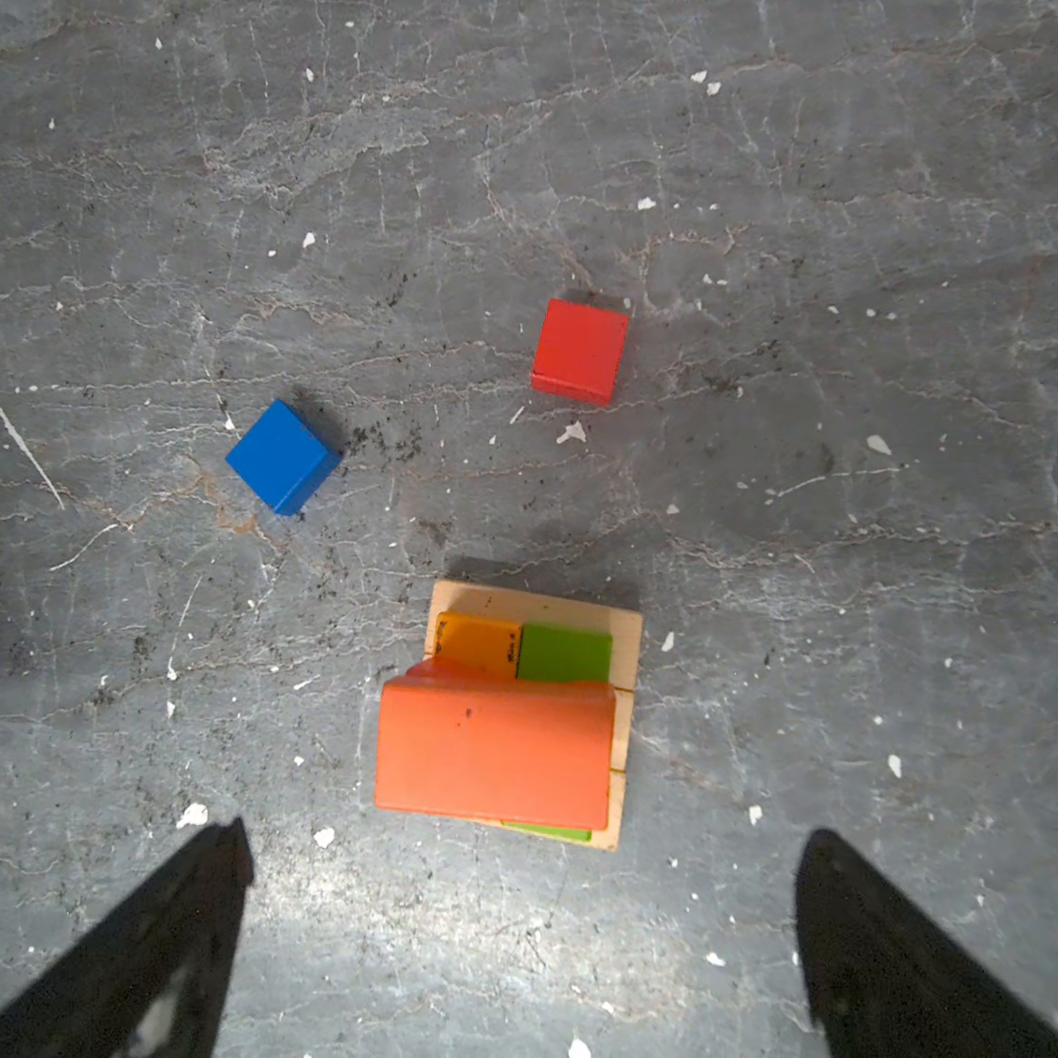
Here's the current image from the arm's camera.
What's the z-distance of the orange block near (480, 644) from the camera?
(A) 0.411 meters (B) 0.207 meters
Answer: (B)
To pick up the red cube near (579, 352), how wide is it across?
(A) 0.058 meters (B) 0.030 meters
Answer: (B)
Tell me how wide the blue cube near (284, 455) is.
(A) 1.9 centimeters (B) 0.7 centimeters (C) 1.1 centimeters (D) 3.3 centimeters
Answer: (D)
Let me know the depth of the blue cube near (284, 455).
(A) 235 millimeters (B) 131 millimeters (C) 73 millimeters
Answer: (A)
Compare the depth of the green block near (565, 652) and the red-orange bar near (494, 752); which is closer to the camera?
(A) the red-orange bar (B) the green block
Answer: (A)
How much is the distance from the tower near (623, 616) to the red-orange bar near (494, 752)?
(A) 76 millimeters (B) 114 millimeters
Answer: (A)
